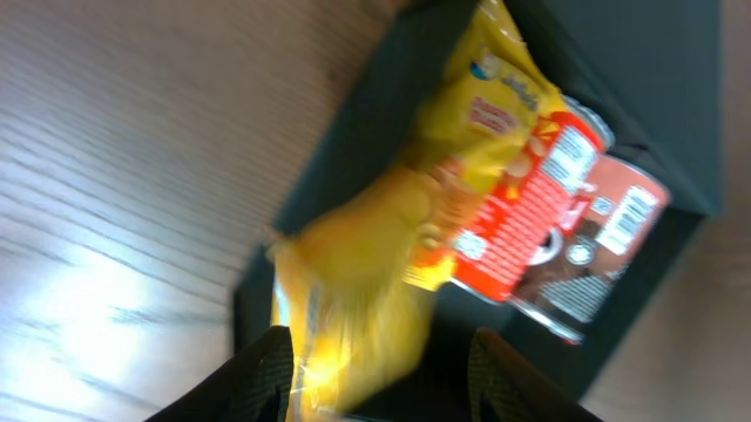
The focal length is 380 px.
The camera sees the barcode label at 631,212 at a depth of 21 cm.
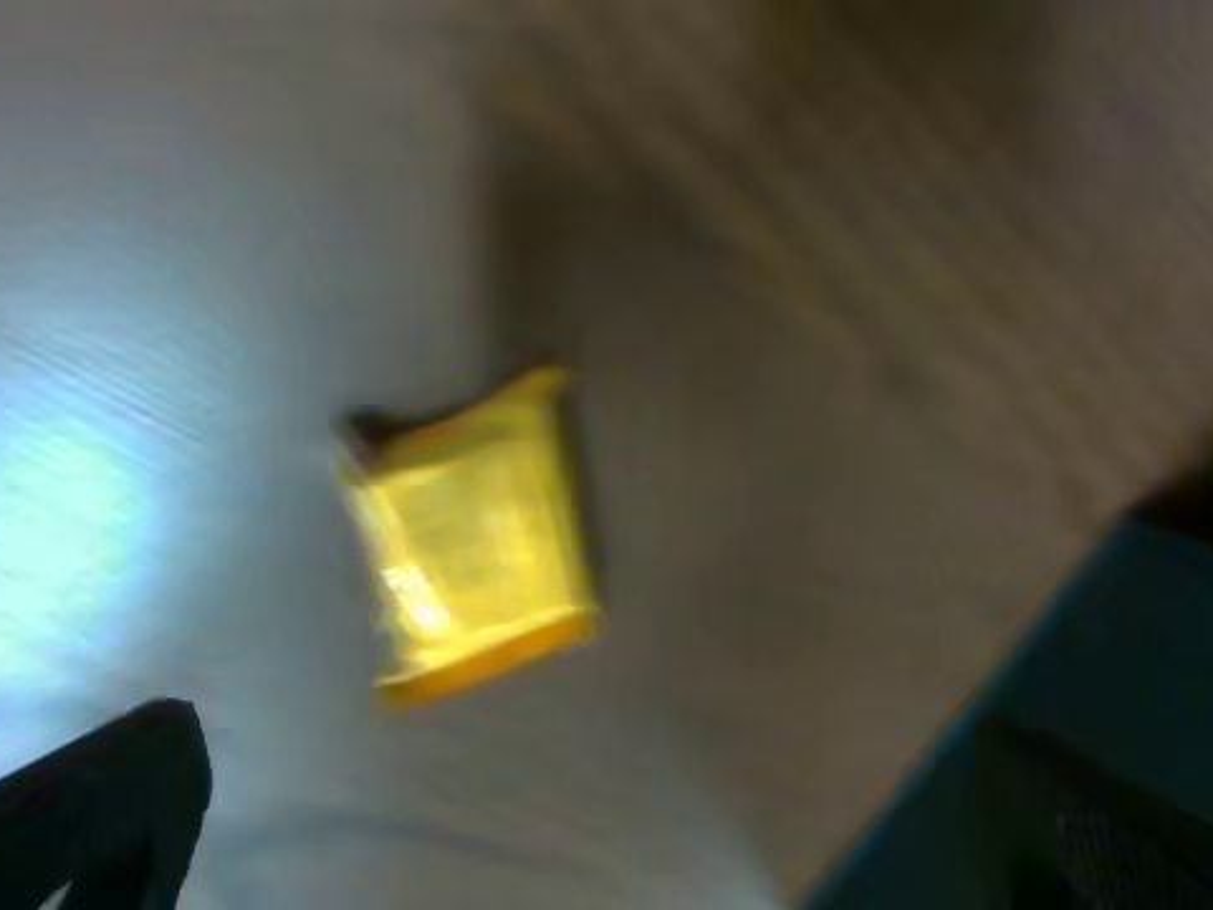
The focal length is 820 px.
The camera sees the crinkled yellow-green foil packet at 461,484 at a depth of 19 cm.
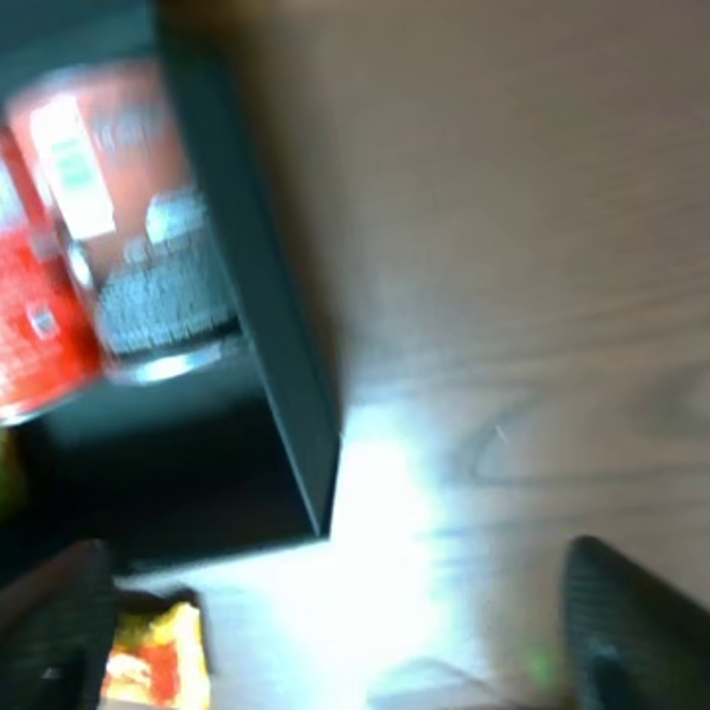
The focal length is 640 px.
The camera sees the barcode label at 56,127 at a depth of 20 cm.
